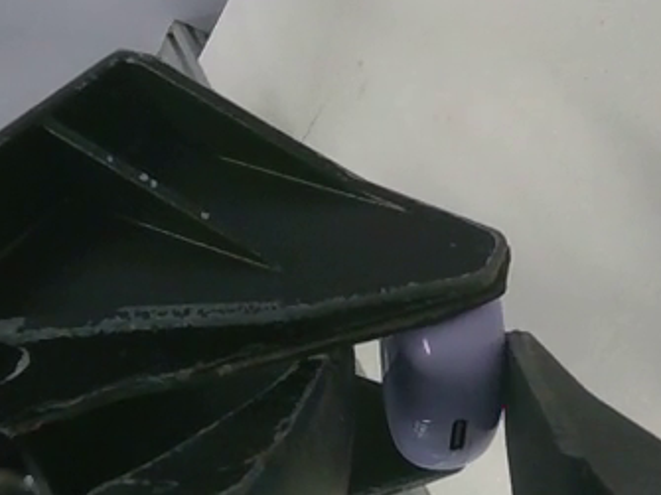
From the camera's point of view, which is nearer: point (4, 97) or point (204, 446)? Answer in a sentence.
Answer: Checking point (4, 97) against point (204, 446), the one with less depth is point (204, 446).
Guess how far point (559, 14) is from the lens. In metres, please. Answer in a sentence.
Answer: The camera depth at point (559, 14) is 0.382 m.
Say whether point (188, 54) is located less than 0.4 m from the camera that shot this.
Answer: no
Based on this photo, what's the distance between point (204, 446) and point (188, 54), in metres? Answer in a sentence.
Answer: The 3D distance between point (204, 446) and point (188, 54) comes to 0.697 m.
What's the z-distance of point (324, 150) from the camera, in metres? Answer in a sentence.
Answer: The z-distance from the camera to point (324, 150) is 0.534 m.
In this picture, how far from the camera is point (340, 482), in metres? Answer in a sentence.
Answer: The estimated depth of point (340, 482) from the camera is 0.126 m.
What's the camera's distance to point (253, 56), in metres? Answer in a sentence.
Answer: Looking through the camera, point (253, 56) is about 0.638 m away.
